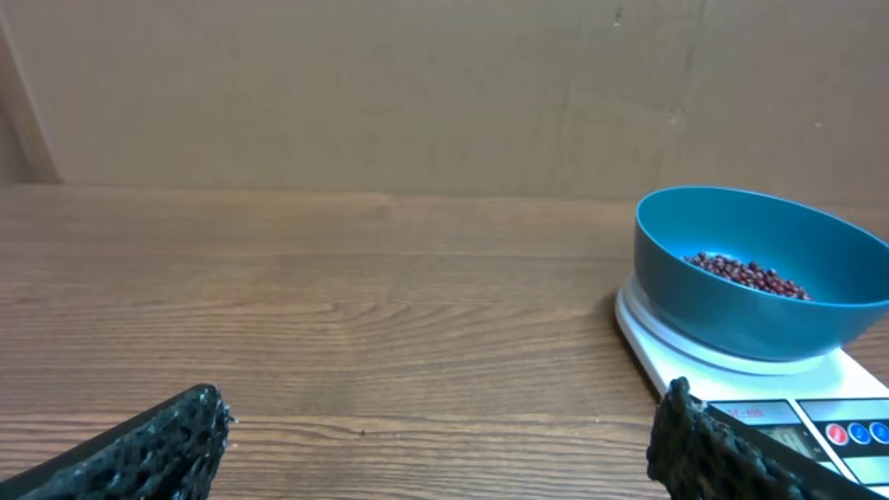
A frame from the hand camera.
**Question:** On which side, left or right, of the fingers is the white scale near <813, 400>?
**Answer:** Right

**Question:** Say how far the tool tip is from the blue bowl near <742, 224>.
**Answer:** 39.4 centimetres

**Question:** how far till the fingertips are even with the white scale near <813, 400>
**Answer:** 15.0 centimetres

